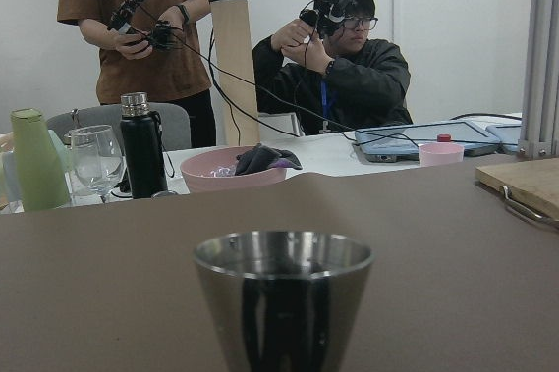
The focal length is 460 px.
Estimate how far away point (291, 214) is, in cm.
55.2
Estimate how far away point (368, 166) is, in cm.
103.8
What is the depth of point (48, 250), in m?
0.518
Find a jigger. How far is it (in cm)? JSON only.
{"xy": [282, 292], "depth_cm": 13.9}
